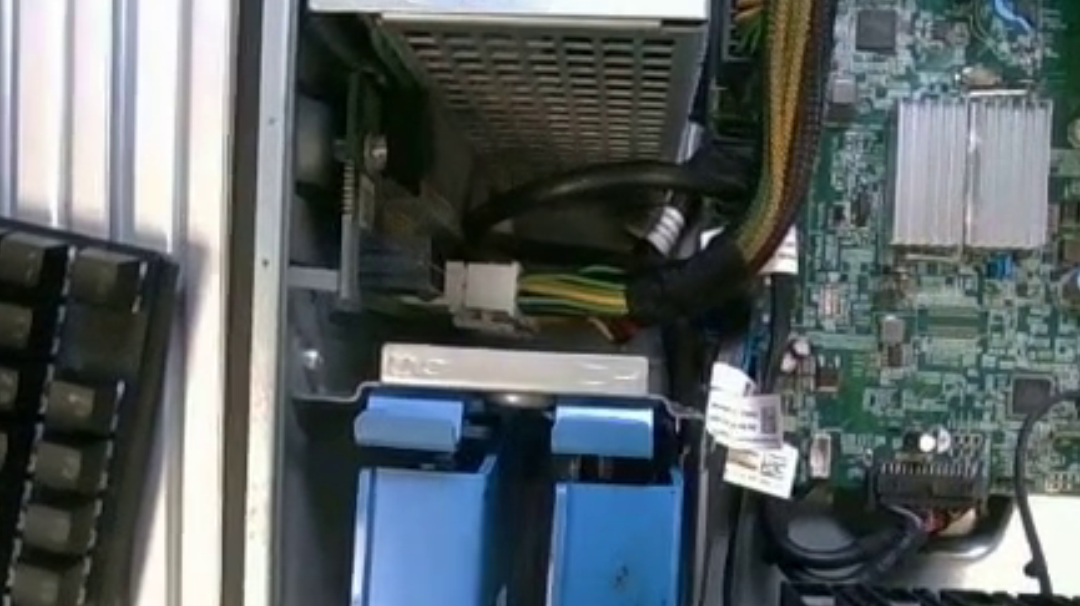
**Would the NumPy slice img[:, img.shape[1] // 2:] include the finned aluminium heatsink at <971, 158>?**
yes

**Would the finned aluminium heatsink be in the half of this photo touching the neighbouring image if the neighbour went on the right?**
yes

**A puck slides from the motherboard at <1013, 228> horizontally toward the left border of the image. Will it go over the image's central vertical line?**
yes

